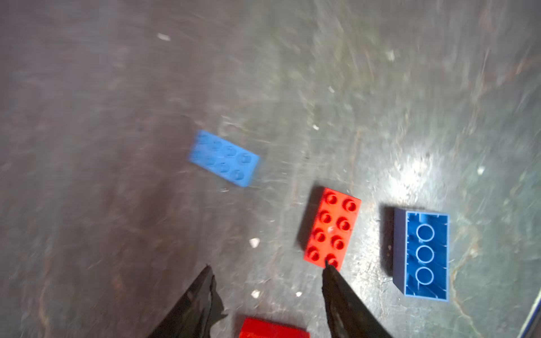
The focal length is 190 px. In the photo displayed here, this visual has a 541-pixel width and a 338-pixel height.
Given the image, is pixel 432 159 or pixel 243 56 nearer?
pixel 432 159

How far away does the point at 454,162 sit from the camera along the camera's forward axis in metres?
0.172

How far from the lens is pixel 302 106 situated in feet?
0.639

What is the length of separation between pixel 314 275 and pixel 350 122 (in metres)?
0.145

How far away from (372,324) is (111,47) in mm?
340

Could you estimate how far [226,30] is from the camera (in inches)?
8.31

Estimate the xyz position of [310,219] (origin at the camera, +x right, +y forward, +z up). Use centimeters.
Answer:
(4.1, 18.9, -4.9)

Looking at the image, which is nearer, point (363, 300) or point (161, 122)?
point (363, 300)

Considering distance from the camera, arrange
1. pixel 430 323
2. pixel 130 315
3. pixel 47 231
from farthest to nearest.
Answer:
pixel 47 231 → pixel 130 315 → pixel 430 323

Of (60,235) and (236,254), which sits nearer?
(236,254)

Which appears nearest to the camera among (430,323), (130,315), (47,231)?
(430,323)

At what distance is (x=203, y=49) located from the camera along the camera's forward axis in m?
0.214

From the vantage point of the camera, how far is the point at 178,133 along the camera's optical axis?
21.5 centimetres

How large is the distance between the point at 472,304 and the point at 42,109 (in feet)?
1.677

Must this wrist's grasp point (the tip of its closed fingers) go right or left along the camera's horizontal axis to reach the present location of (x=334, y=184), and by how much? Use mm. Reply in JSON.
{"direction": "right", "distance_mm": 65}

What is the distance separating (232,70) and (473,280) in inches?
11.61

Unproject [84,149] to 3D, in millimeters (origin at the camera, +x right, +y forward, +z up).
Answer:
(-227, 233, 21)

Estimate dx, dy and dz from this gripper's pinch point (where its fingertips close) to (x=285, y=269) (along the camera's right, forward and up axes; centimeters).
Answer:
(1.7, 9.5, -4.6)

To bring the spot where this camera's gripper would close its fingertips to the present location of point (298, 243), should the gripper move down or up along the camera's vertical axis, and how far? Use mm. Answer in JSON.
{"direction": "down", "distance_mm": 21}

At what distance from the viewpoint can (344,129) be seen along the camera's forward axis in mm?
187

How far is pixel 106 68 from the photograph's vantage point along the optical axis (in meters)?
0.233

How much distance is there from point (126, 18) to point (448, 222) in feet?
1.277

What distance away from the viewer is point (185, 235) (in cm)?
20.8

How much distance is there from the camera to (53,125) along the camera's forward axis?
0.242m

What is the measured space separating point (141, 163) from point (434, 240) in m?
0.300

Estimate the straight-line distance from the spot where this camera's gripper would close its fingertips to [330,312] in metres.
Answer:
0.031

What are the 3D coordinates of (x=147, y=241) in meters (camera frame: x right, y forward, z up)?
(-0.137, 0.215, -0.078)
